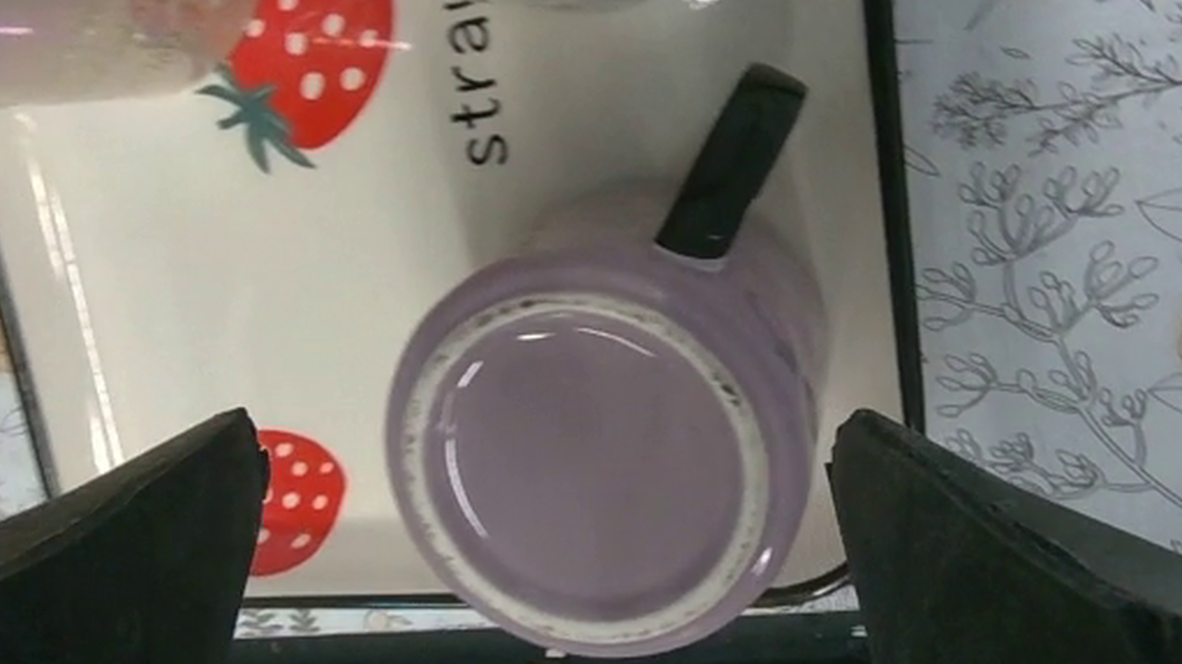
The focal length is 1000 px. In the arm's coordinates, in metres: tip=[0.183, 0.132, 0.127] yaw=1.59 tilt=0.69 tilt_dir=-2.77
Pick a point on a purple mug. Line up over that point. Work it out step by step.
Purple mug: at (616, 443)
Where the gripper would land: (600, 371)
Gap right in the image ≈ 0.004 m
Gap up in the image ≈ -0.014 m
Image right, in the arm's axes = (cos(yaw), sin(yaw)) = (cos(1.59), sin(1.59)) = (-0.019, 1.000)
Image up, in the arm's axes = (-sin(yaw), cos(yaw)) = (-1.000, -0.019)
Move = gap right × image right + gap up × image up = 0.004 × (-0.019, 1.000) + (-0.014) × (-1.000, -0.019) = (0.014, 0.004) m
Goal = tip + move = (0.183, 0.132) + (0.014, 0.004) = (0.197, 0.136) m
Length of the move = √(0.014² + 0.004²) = 0.015 m
Already lined up (within 0.02 m)? 0.015 < 0.02, so yes
